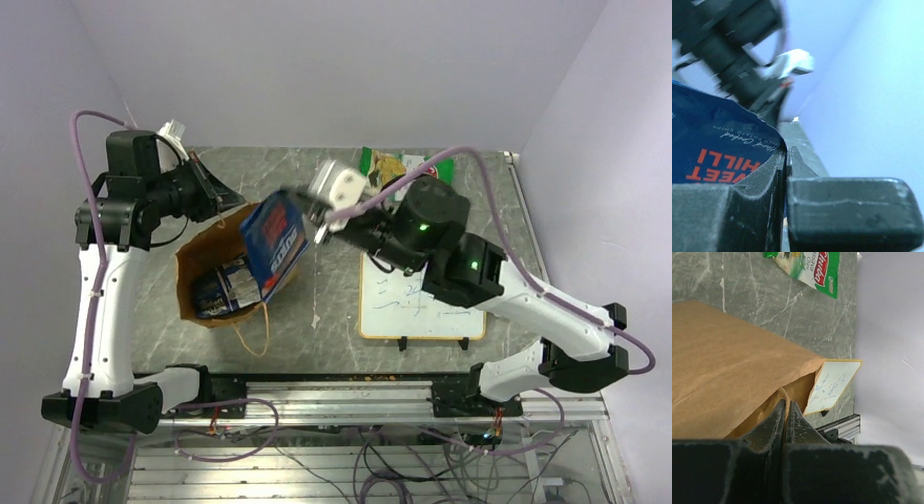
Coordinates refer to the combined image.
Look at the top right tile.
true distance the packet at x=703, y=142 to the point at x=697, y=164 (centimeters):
2.0
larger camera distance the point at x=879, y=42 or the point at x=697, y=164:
point at x=879, y=42
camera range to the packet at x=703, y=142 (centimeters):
14.4
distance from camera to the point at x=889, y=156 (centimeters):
69.9
